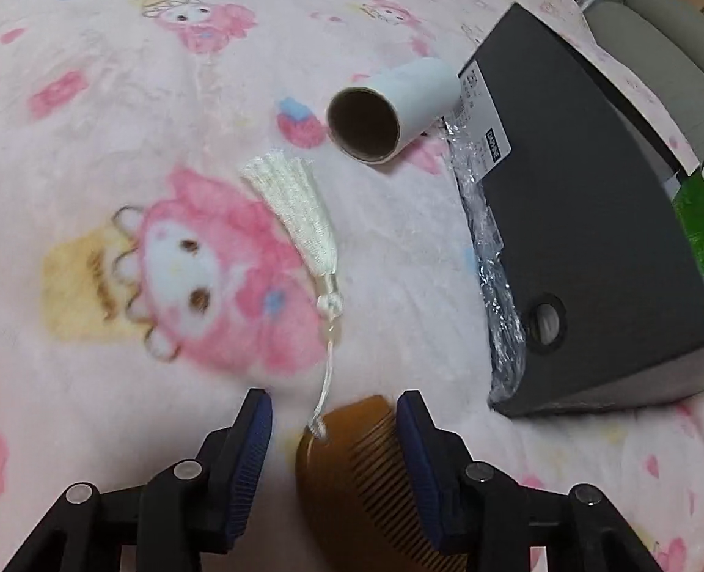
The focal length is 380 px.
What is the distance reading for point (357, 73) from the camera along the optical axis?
0.21 m

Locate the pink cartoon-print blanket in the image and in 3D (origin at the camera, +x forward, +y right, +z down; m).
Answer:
(59, 151), at (0.111, -0.117, -0.057)

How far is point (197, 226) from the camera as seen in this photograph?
126 millimetres

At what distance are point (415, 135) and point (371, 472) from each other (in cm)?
15.7

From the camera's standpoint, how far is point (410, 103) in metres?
0.18

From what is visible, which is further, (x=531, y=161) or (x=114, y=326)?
(x=531, y=161)

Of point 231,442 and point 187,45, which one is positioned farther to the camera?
point 187,45

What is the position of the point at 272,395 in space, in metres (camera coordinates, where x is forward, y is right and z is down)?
(0.112, -0.025, 0.034)

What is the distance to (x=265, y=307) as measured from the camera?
0.12m

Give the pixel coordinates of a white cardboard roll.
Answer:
(389,111)

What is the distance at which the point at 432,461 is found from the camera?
8.3 centimetres

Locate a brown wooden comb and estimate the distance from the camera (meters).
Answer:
[371, 511], 0.102 meters

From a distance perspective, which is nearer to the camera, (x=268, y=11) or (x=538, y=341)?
(x=538, y=341)

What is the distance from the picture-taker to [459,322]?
159 mm

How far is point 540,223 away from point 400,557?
0.15m

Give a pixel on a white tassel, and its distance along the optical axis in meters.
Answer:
(297,212), 0.148 meters

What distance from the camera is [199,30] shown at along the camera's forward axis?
18.1 centimetres

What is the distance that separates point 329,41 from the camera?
224mm

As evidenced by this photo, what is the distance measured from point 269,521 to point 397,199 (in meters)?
0.15

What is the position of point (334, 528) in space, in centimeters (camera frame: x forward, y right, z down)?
(9.8, -0.4, 7.4)

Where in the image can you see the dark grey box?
(597,224)

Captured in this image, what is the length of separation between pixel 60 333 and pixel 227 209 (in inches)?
2.96
